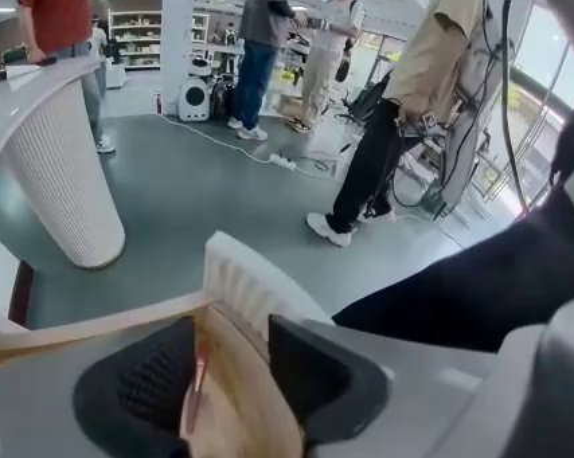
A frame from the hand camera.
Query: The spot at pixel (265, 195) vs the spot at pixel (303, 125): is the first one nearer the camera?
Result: Yes.
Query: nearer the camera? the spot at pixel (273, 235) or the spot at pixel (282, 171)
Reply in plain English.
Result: From the camera's viewpoint, the closer of the spot at pixel (273, 235) and the spot at pixel (282, 171) is the spot at pixel (273, 235).
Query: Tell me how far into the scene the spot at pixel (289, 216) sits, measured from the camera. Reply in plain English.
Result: The camera's distance to the spot at pixel (289, 216) comes out to 1.32 meters.
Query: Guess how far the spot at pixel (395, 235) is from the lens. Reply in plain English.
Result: The spot at pixel (395, 235) has a depth from the camera of 1.63 meters.
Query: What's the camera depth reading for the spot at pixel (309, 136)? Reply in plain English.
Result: The camera is separated from the spot at pixel (309, 136) by 2.34 meters.
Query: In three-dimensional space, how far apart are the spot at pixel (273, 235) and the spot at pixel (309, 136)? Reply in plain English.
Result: Between the spot at pixel (273, 235) and the spot at pixel (309, 136), the distance is 1.68 meters.
